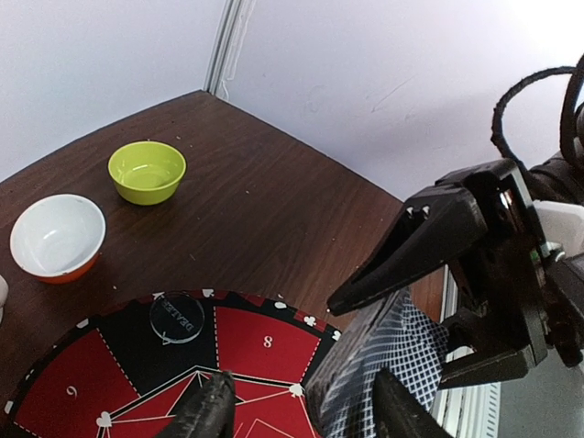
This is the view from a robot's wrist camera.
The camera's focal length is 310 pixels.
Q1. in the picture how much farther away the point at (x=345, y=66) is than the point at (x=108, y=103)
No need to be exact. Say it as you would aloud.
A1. one hundred thirty-two millimetres

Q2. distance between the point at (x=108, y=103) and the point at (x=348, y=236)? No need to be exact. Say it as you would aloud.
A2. five hundred twelve millimetres

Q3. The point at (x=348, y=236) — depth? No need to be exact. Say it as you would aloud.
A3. five hundred eighteen millimetres

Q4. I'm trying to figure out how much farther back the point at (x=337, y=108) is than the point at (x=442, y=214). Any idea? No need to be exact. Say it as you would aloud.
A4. five hundred seventy millimetres

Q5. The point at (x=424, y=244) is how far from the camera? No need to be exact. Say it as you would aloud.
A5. one hundred fourteen millimetres

